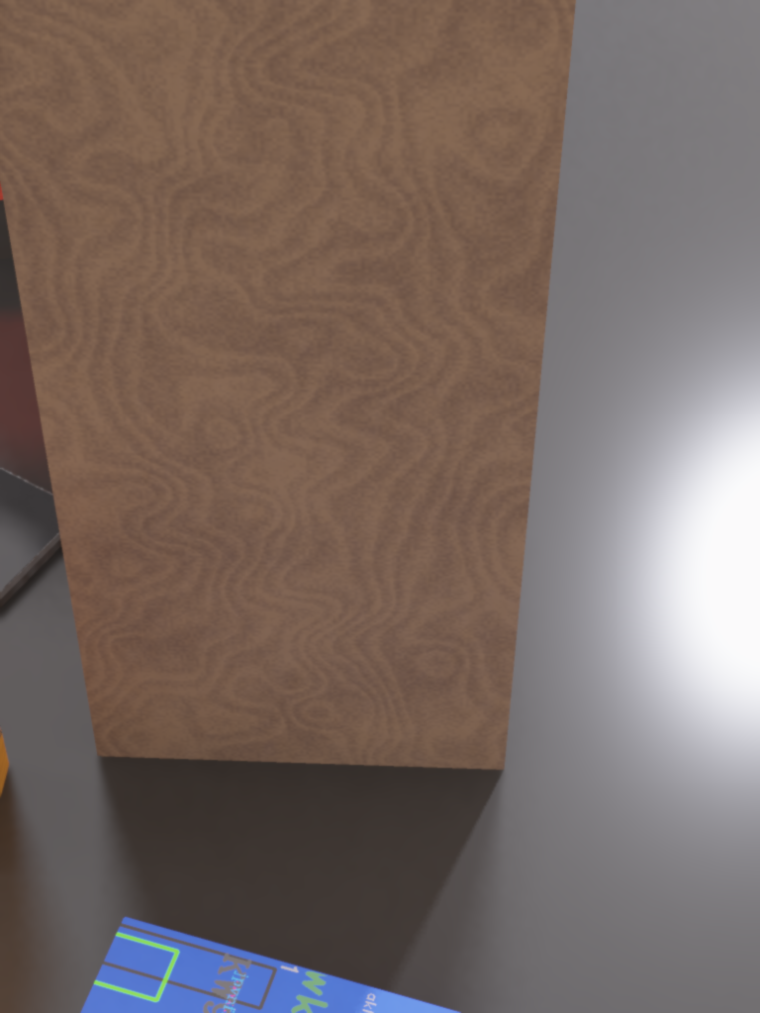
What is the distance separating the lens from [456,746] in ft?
2.751

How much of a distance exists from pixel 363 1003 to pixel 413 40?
1.190 ft

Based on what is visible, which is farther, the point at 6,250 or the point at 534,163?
the point at 6,250

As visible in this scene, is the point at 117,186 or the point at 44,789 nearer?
the point at 117,186

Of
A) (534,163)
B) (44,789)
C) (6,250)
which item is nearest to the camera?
(534,163)

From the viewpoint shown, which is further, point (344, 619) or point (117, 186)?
point (344, 619)

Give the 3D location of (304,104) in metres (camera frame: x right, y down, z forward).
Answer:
(-0.023, -0.120, 0.597)

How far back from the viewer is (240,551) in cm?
75.0

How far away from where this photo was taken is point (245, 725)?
833mm

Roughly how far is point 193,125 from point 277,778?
1.096 ft

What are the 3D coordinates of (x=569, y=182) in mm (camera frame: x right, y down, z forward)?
(105, -180, 1114)

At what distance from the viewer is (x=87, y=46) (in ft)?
1.917

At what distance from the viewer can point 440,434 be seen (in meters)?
0.700

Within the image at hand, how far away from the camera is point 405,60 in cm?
58.4

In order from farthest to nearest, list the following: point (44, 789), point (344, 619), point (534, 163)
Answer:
point (44, 789) > point (344, 619) > point (534, 163)

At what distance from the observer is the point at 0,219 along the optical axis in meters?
1.047

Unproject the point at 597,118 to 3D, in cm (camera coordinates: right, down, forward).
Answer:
(12.5, -22.4, 115.3)

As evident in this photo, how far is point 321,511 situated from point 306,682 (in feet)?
0.340

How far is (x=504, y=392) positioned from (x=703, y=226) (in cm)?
44.3

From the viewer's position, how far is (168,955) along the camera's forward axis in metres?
0.761

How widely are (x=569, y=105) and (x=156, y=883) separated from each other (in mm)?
558

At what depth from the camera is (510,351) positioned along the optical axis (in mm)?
669

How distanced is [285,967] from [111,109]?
1.102ft
